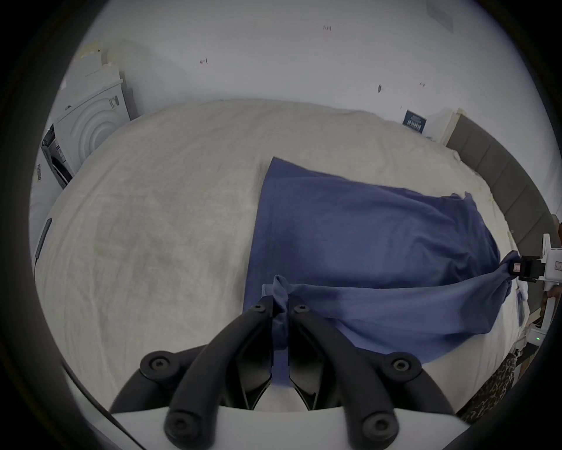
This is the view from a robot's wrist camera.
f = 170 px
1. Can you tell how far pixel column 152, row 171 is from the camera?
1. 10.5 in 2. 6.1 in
1. 10.5 in
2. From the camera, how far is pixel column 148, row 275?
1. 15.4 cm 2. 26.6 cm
1. 15.4 cm
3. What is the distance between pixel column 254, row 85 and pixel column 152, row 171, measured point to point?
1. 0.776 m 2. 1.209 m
1. 0.776 m
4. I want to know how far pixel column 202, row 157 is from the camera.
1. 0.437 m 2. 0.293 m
2. 0.293 m
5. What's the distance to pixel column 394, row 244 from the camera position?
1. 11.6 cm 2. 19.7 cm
2. 19.7 cm
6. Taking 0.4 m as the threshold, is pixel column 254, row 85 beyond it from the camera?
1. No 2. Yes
2. Yes
